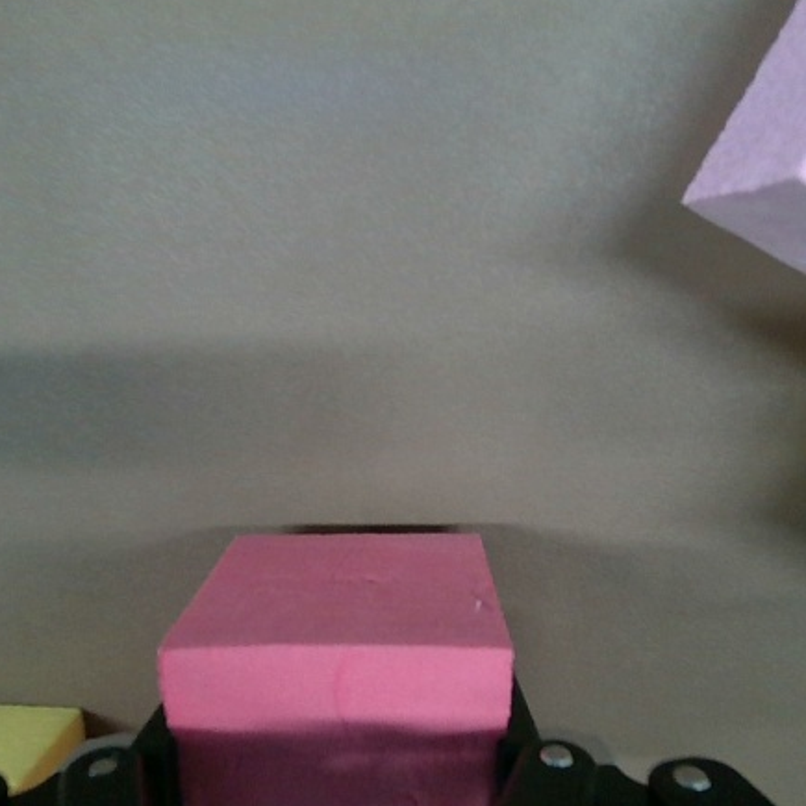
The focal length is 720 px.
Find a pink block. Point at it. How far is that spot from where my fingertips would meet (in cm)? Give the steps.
Where the fingertips would meet: at (349, 685), depth ≈ 16.4 cm
Pink block: at (338, 666), depth ≈ 11.4 cm
Ahead = object depth − fingertip depth = 11.4 − 16.4 = -5.0 cm
Right of the fingertips ≈ 0.1 cm
Down from the fingertips ≈ -2.1 cm
Total distance = √(ahead² + right² + down²) = √((-5.0)² + 0.1² + (-2.1)²) = 5.4 cm
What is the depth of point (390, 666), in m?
0.114
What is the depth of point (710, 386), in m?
0.173
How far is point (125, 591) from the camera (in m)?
0.198
